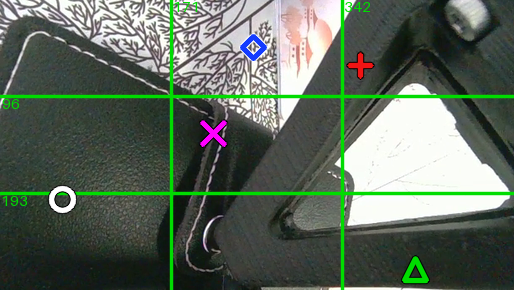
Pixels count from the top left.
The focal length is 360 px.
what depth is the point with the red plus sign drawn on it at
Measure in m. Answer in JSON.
{"result_m": 0.065}
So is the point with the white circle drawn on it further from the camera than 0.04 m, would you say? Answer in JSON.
{"result": true}
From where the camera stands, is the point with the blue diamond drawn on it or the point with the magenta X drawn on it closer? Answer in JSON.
{"result": "point with the magenta X drawn on it"}
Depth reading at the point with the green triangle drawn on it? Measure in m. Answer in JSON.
{"result_m": 0.060}
